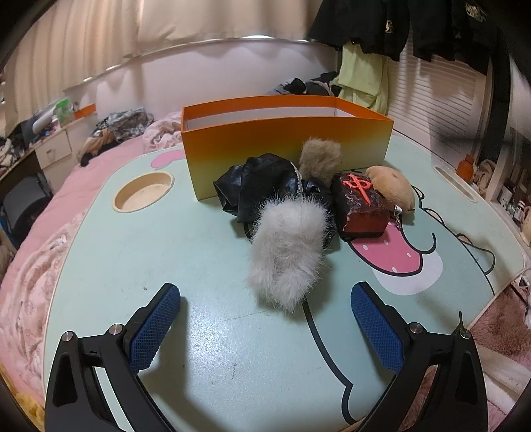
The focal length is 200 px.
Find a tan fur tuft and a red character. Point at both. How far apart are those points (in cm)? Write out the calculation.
Tan fur tuft: at (320, 159), depth ≈ 14.7 cm
Red character: at (358, 184), depth ≈ 14.3 cm
Gap across the image ≈ 3.5 cm
Depth gap = 14.7 − 14.3 = 0.4 cm
Straight-line distance = √(gap across the image² + depth gap²) = √(3.5² + 0.4²) = 3.5 cm
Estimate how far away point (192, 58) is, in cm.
92.9
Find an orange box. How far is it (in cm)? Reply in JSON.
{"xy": [285, 146], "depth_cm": 16.8}
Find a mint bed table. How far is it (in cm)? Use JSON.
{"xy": [139, 252], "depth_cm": 13.3}
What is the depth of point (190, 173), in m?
0.15
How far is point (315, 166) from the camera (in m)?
0.15
